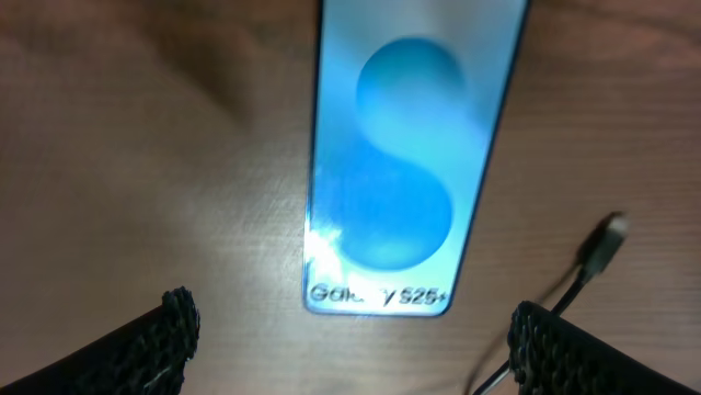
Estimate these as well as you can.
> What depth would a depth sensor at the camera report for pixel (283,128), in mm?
148
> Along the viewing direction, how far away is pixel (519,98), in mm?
150
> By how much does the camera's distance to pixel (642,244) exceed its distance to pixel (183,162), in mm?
37
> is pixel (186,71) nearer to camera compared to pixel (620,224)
Yes
